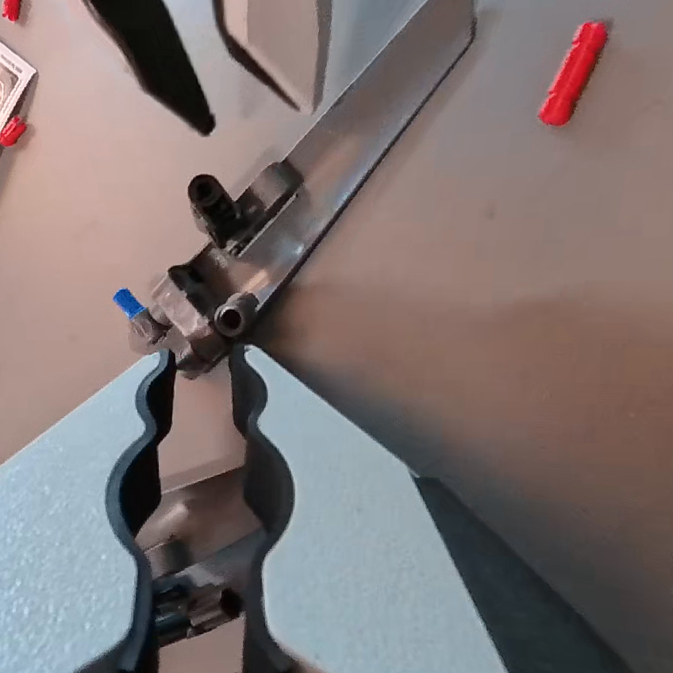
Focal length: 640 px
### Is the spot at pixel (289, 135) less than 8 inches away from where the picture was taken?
Yes.

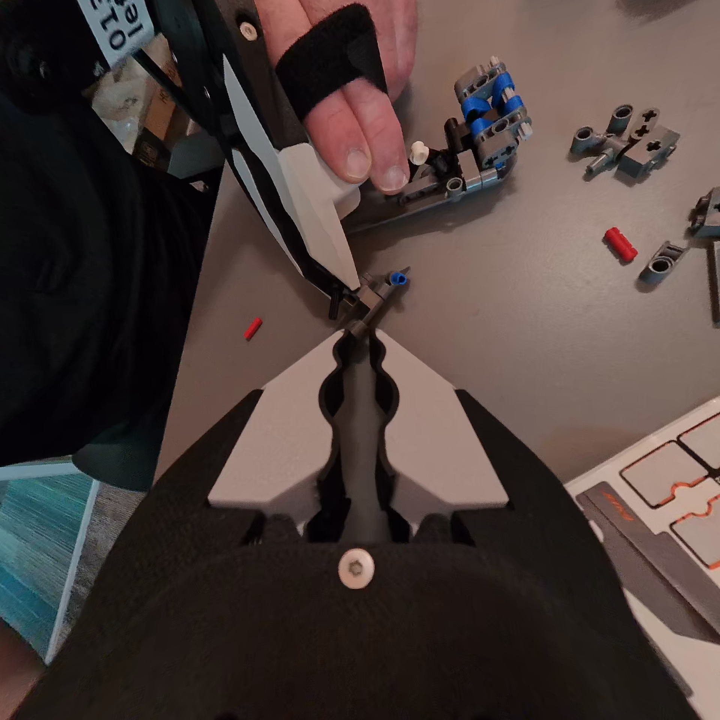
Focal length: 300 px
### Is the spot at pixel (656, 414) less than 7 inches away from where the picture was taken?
Yes.

